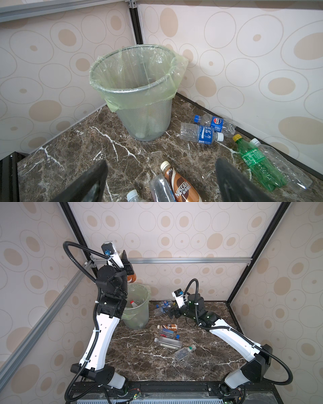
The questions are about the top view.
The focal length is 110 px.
Q: gripper aperture needed for the green bottle at (257, 161) (mm)? No need to be exact.
A: 59 mm
Q: What's the z-distance of the green bottle at (257, 161) from the camera (mm)? No need to be exact.
A: 346 mm
